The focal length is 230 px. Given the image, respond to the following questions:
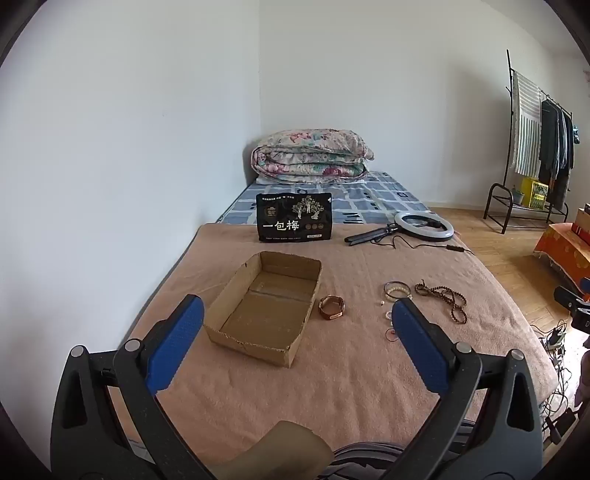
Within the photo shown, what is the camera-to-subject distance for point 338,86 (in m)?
1.454

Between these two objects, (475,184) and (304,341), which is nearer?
(304,341)

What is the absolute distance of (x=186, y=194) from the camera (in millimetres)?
679

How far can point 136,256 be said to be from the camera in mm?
447

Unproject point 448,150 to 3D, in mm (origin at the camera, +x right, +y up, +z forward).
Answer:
(1353, 735, 1586)

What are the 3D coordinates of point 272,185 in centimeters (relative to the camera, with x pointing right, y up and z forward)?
(-14.1, 28.2, 133.8)

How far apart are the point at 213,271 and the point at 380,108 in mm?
1672

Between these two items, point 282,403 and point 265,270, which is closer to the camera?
point 282,403

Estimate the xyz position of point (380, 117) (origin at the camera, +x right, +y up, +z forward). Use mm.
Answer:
(666, 910, 1541)

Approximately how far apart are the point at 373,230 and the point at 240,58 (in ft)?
3.924

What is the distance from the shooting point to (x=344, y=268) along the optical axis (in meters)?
0.588

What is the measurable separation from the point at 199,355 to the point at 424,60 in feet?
7.381

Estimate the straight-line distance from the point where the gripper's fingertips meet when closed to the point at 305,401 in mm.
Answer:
270

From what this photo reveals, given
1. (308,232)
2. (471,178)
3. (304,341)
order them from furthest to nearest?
(471,178) > (308,232) > (304,341)

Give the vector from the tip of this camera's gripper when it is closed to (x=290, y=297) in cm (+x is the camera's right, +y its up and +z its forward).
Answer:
(-1.2, -10.7, 35.9)

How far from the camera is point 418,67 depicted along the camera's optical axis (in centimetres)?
128.3

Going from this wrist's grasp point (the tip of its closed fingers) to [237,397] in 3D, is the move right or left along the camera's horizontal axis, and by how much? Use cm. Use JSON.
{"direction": "left", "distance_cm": 9.3}

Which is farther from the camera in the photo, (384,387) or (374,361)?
(374,361)

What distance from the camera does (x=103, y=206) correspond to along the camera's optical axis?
333 millimetres

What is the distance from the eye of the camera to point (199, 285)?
1.726 feet

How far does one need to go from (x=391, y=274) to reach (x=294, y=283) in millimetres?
256

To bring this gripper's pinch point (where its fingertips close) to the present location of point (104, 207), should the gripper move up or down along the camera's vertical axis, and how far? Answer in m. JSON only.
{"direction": "up", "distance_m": 0.086}

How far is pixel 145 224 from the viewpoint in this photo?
47.8cm

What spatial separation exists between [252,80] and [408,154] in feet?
4.436

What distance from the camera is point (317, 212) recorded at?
0.698 meters

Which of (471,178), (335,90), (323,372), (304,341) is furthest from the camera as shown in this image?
(471,178)

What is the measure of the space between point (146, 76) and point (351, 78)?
152.7 cm
